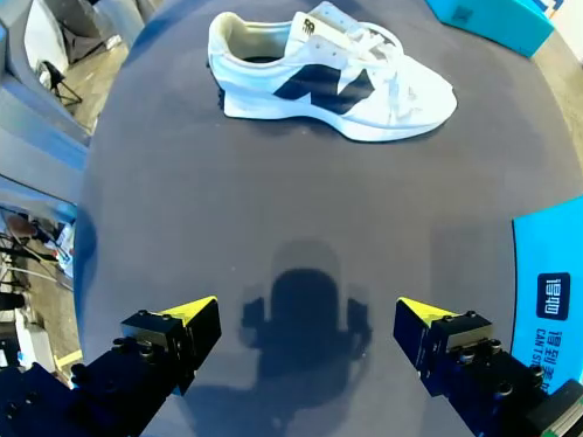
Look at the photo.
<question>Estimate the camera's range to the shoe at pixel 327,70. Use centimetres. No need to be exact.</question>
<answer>20 centimetres.</answer>
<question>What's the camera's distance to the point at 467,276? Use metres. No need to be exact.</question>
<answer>0.23 metres.</answer>
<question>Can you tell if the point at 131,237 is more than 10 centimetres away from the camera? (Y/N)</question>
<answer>Y.</answer>
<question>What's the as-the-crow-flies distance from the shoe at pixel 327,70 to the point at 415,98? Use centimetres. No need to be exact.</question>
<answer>11 centimetres.</answer>
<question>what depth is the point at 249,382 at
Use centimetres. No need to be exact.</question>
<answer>23 centimetres.</answer>
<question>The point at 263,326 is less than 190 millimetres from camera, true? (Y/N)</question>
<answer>N.</answer>
